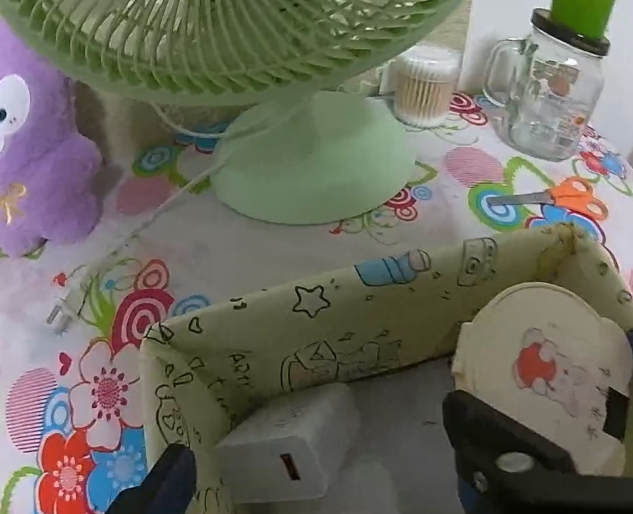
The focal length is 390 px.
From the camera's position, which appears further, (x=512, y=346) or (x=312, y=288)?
(x=312, y=288)

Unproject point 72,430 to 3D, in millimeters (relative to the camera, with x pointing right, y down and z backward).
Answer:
(-164, 104, -201)

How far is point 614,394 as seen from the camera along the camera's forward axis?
0.341 feet

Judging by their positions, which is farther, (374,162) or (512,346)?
(374,162)

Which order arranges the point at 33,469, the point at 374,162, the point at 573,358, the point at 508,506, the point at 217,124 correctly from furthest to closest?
the point at 217,124
the point at 374,162
the point at 33,469
the point at 573,358
the point at 508,506

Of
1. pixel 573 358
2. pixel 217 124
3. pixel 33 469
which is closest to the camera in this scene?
pixel 573 358

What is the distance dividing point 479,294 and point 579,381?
0.059 meters

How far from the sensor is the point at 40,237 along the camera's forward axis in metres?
0.293

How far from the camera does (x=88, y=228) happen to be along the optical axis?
303 mm

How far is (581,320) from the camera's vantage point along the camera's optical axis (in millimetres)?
118

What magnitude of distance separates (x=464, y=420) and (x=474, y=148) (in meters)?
0.305

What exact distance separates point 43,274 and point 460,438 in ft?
1.130

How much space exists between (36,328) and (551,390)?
33.9cm

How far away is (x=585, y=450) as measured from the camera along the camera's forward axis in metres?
0.094

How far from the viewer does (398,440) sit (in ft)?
0.595

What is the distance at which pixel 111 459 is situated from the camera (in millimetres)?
188

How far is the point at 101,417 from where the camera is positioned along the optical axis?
20.6 centimetres

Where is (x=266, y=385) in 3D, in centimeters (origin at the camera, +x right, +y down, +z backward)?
(-2.3, 5.8, -17.0)

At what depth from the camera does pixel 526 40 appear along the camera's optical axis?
270 millimetres

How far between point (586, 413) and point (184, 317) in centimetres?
14.6

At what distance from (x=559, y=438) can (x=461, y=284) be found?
7.0 cm

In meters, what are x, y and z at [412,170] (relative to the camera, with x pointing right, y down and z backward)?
(0.079, -0.075, -0.314)

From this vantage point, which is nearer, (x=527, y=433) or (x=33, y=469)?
(x=527, y=433)
